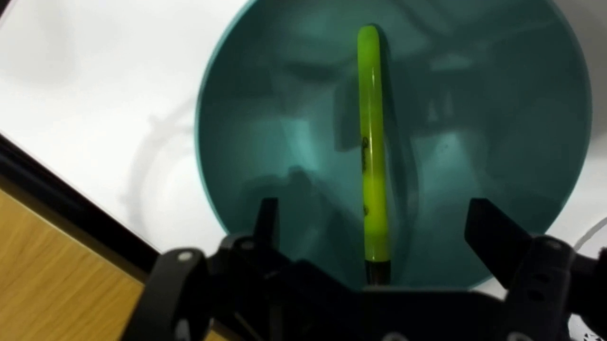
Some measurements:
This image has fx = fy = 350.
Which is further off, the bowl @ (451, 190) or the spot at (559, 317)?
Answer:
It would be the bowl @ (451, 190).
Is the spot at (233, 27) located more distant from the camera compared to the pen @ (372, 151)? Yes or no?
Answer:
No.
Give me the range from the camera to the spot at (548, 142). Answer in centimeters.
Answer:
16 cm, roughly.
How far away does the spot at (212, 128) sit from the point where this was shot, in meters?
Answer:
Around 0.16 m.
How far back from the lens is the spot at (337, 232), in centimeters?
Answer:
It's roughly 22 cm from the lens.
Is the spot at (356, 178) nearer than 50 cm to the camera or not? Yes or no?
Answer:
Yes.
